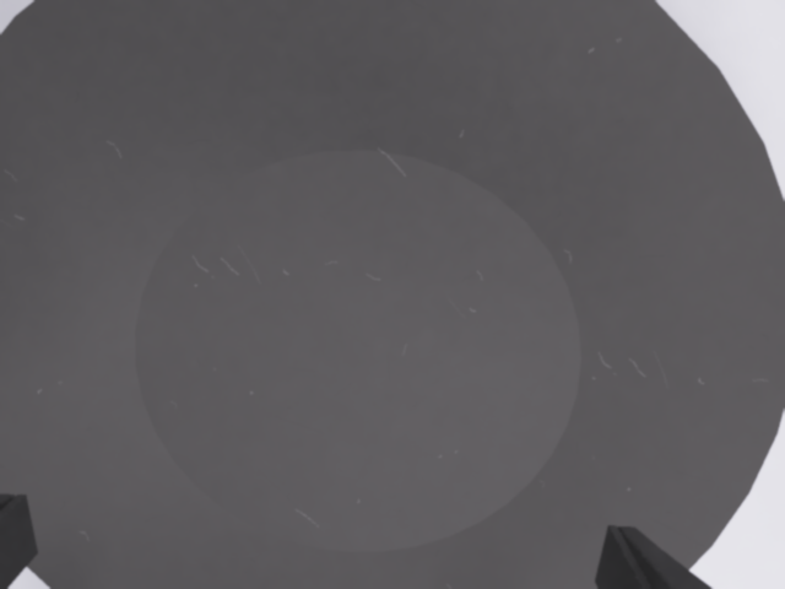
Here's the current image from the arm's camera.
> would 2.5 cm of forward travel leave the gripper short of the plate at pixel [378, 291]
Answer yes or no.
yes
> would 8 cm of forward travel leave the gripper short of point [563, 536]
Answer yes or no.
no
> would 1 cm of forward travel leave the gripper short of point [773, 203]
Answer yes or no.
yes
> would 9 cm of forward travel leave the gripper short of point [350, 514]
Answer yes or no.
no
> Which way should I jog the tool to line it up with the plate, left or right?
right
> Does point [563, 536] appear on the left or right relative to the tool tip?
right
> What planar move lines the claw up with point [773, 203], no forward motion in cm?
9.4 cm to the right, then 6.0 cm up
